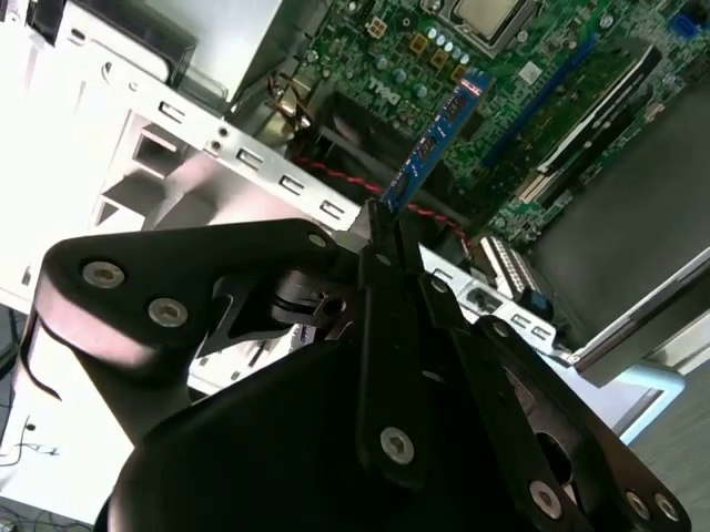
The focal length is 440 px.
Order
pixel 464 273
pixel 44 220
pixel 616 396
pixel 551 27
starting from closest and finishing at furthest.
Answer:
pixel 464 273 → pixel 551 27 → pixel 44 220 → pixel 616 396

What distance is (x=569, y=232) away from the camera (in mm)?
354

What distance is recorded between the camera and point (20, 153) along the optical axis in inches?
14.90

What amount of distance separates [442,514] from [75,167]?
1.399 feet

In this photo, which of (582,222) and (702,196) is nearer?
(702,196)

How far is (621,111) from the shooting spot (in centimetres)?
32.7

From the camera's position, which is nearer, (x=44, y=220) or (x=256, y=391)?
(x=256, y=391)

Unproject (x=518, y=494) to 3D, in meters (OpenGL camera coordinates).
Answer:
(0.025, -0.035, -0.066)

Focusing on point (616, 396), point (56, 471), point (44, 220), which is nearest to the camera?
point (44, 220)

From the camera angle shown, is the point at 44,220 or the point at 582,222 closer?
the point at 582,222

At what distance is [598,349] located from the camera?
253 mm

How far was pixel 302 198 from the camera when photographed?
20.6 centimetres

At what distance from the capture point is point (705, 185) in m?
0.27

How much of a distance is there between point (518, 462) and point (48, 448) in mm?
2117

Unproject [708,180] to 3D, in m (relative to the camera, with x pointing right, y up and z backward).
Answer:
(0.217, 0.050, -0.266)

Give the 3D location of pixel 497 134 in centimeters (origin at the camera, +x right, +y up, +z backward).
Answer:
(11.3, 10.0, -34.3)

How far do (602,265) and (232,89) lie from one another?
267 millimetres

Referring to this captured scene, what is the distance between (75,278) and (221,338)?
3.5 cm

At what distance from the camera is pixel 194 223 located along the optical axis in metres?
0.36

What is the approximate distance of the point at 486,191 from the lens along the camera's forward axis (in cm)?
32.5

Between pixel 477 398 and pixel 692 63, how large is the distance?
0.35 metres

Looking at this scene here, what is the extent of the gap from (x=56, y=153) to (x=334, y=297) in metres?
0.38

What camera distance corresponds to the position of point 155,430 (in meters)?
0.06
